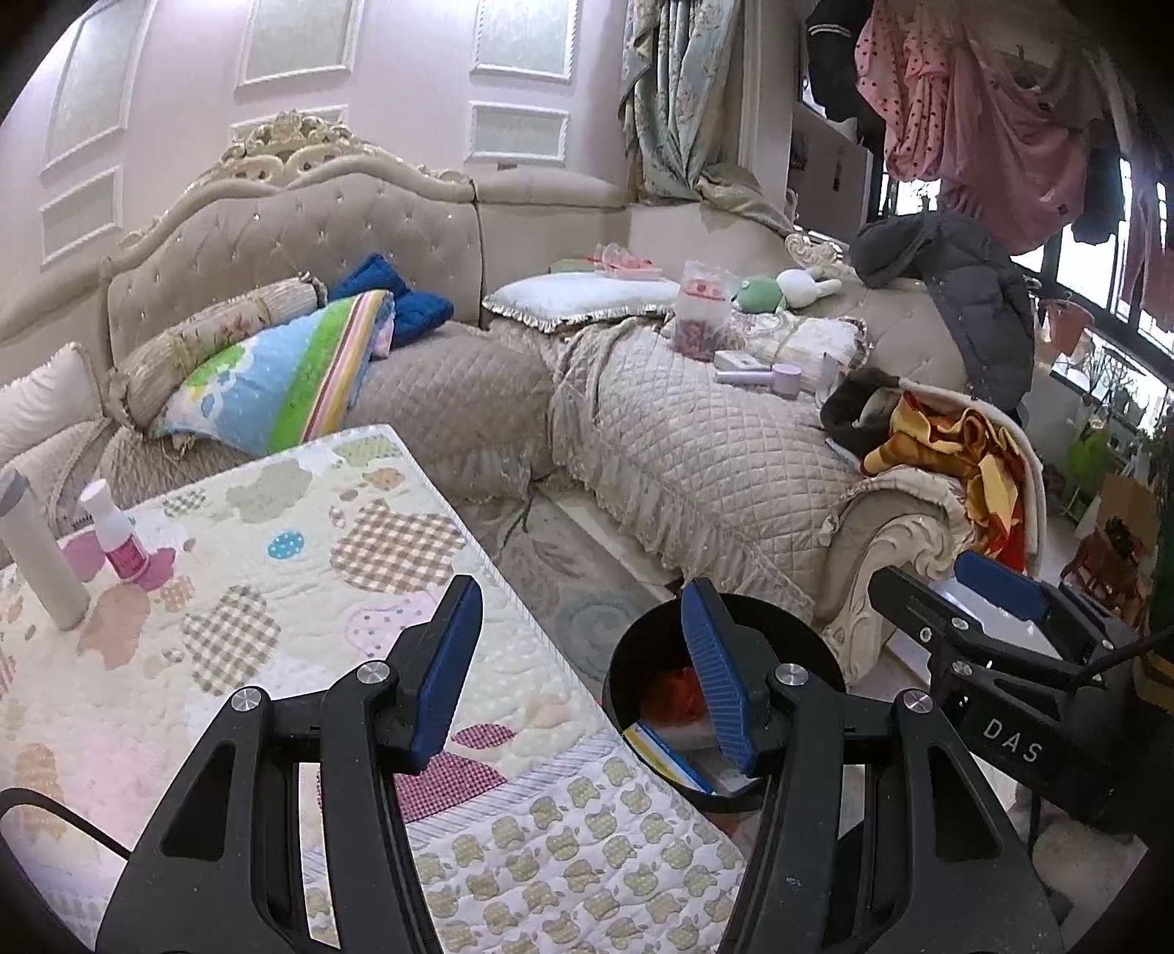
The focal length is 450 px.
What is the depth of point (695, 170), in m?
1.398
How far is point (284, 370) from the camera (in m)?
0.850
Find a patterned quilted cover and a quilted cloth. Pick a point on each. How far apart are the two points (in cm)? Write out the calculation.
Patterned quilted cover: at (295, 564), depth ≈ 35.7 cm
Quilted cloth: at (727, 481), depth ≈ 81.1 cm
Gap in the image plane ≈ 54.3 cm
Depth gap = 81.1 − 35.7 = 45.4 cm
Distance = √(gap in the image plane² + depth gap²) = √(54.3² + 45.4²) = 70.8 cm
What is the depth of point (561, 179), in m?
1.645
